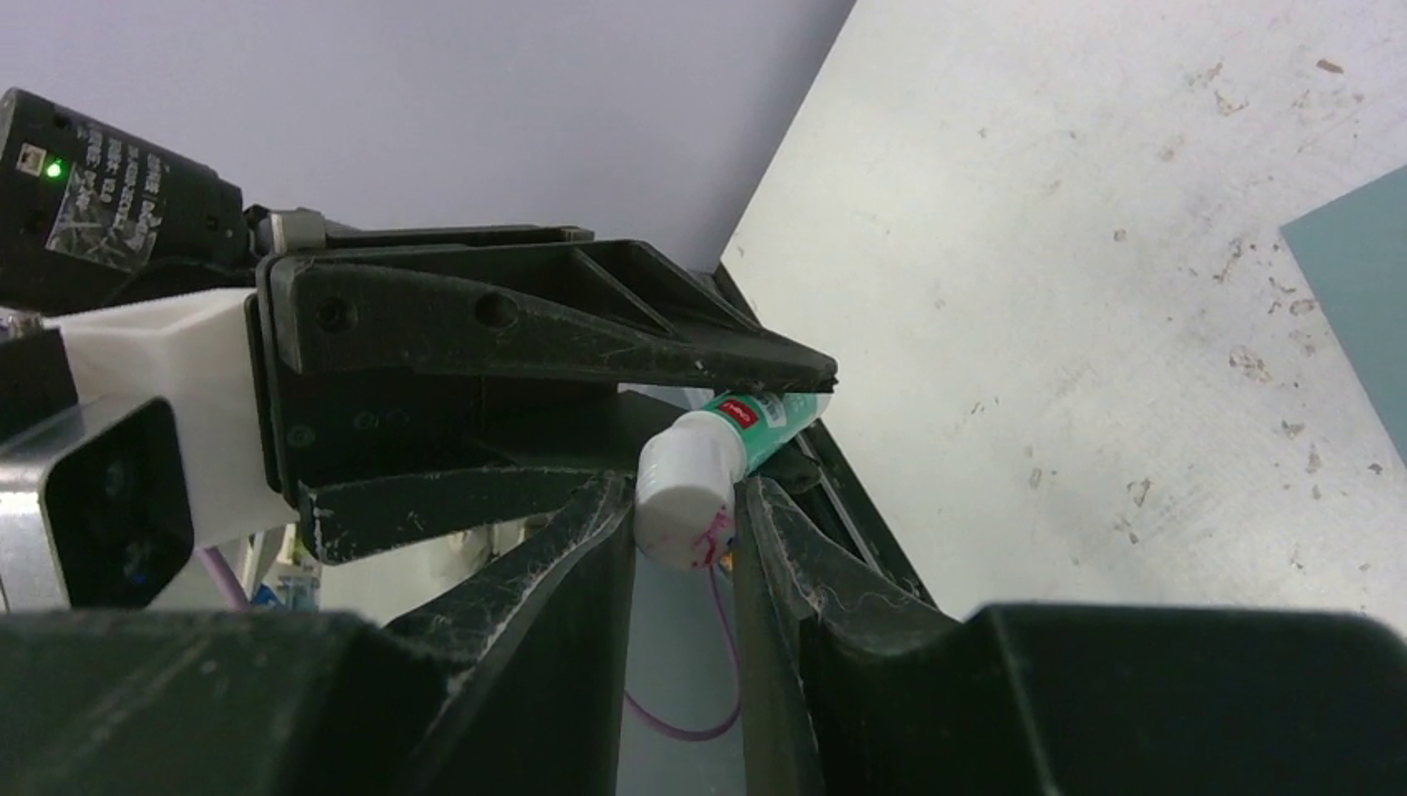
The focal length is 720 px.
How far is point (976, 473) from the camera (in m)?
0.461
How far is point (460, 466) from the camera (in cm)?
17.5
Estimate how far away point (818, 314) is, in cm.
62.2
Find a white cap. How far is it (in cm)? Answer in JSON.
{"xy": [691, 456], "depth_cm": 13.7}
